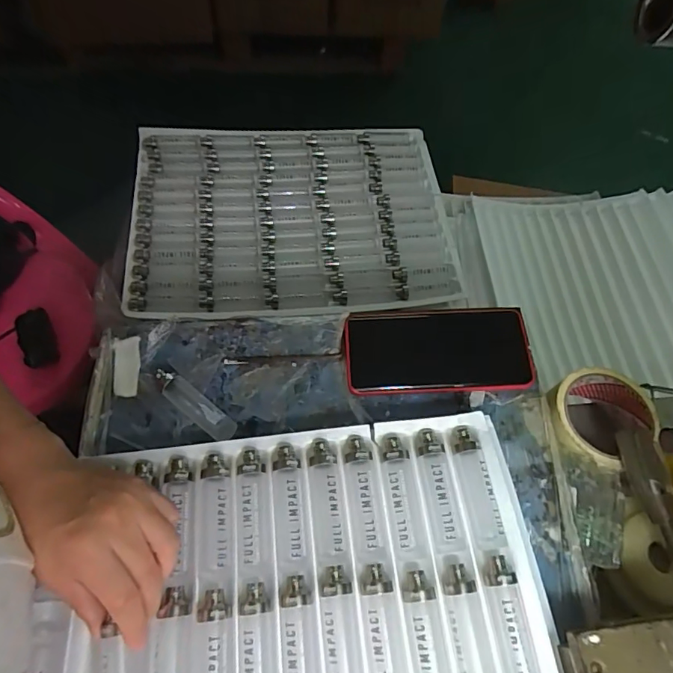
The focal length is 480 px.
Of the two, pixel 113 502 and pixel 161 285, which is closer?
pixel 113 502

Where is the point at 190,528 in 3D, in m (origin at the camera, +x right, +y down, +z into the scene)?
(-0.101, 0.133, 0.330)

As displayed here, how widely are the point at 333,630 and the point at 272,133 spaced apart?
27.70 inches

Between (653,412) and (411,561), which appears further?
(653,412)

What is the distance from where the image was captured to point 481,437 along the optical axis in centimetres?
36.5

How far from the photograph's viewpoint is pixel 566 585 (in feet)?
1.14

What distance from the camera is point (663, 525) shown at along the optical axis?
361 millimetres

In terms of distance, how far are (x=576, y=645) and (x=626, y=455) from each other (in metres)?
0.16

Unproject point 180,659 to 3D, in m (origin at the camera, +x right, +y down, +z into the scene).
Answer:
(-0.098, 0.203, 0.298)

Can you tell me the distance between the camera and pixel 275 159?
0.75m

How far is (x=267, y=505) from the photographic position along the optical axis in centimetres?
34.0

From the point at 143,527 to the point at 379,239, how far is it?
1.665 ft

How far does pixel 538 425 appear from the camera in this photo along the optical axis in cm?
40.3

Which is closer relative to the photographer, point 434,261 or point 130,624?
point 130,624

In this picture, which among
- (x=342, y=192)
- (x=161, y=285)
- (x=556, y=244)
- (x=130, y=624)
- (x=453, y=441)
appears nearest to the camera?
(x=130, y=624)

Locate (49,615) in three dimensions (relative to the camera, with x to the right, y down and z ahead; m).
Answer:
(-0.193, 0.188, 0.320)

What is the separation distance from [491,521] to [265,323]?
0.820ft

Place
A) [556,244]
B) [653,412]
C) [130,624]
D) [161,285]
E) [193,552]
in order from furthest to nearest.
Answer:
1. [556,244]
2. [161,285]
3. [653,412]
4. [193,552]
5. [130,624]

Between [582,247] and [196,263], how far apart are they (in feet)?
2.26

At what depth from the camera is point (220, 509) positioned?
334 mm

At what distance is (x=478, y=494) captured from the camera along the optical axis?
344 mm

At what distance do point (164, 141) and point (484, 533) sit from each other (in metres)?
0.69

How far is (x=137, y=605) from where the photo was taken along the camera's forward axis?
0.917 ft
